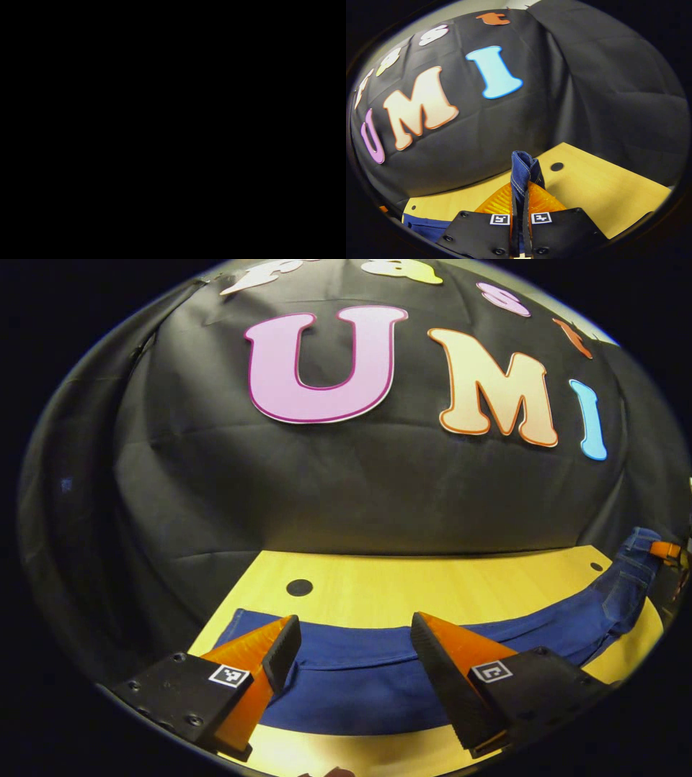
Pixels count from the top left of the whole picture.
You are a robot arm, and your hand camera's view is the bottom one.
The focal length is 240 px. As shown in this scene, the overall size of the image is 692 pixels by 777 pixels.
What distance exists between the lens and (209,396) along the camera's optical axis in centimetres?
35.1

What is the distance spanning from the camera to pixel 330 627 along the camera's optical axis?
0.338 m

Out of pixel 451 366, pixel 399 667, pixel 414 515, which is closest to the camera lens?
pixel 399 667

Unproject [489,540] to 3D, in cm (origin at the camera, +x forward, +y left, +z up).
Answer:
(48.5, -35.3, -6.0)

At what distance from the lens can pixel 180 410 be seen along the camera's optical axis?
0.357 m

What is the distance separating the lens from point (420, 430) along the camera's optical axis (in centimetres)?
37.8

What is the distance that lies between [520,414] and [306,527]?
21.96 inches

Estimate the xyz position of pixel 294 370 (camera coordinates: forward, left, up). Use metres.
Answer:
(0.332, 0.098, 0.305)

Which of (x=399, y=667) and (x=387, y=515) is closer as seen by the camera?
(x=399, y=667)

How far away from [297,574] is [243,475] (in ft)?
0.875

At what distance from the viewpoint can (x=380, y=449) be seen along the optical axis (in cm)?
40.4

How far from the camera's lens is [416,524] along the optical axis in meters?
0.478

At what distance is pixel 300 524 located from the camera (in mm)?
501

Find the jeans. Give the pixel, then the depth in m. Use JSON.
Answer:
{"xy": [354, 676], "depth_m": 0.239}

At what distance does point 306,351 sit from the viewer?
311 mm

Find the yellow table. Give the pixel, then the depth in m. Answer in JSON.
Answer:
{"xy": [440, 587], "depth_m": 0.422}

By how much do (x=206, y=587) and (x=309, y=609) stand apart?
43.5cm

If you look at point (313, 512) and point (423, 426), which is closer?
point (423, 426)

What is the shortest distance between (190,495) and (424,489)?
53.3 cm
